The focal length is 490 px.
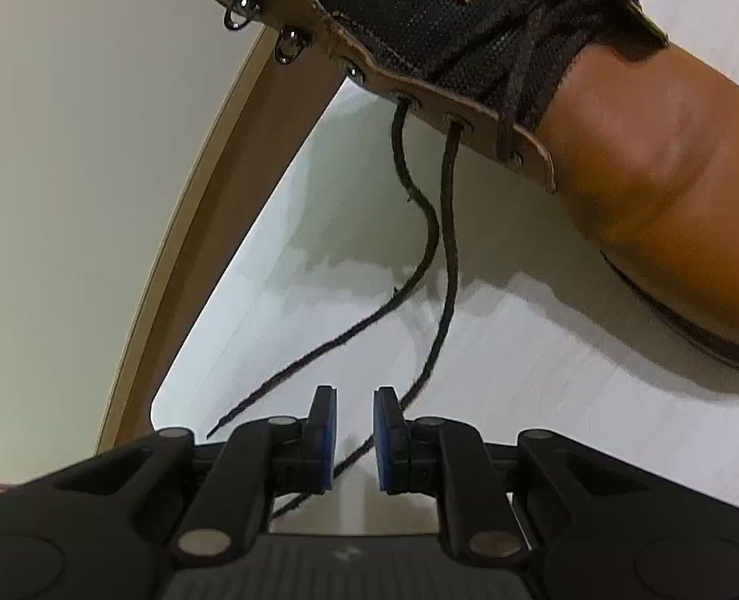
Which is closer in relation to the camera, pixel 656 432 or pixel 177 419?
pixel 656 432

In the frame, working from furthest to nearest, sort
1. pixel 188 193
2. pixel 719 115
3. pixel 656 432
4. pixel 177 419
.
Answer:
1. pixel 188 193
2. pixel 177 419
3. pixel 656 432
4. pixel 719 115

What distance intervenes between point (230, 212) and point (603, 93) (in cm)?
154.6

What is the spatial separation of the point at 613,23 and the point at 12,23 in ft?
5.17

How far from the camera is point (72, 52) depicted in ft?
3.85

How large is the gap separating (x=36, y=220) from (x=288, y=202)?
4.693ft

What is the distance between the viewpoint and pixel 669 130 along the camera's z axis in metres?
0.14

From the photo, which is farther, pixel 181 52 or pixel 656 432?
pixel 181 52

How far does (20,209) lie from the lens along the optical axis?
49.99 inches

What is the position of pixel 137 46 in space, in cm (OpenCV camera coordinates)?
(-73.8, -80.9, 130.7)

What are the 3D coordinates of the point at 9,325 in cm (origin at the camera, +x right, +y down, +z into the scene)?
(-123.7, 9.6, 138.2)

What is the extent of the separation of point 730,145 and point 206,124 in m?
1.72

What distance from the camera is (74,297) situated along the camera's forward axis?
5.016 feet

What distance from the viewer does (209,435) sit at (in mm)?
345

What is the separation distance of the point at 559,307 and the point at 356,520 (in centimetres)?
15.4

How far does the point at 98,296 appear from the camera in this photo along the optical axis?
1.59 meters

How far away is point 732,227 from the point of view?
0.13m

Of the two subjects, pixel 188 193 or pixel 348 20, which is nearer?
pixel 348 20

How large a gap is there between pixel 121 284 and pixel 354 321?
1627 millimetres

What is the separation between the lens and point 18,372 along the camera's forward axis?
146.4 cm

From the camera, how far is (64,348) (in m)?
1.57

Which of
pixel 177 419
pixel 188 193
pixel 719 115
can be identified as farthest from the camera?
pixel 188 193

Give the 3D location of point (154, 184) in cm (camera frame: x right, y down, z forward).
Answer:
(-74.2, -39.9, 156.9)
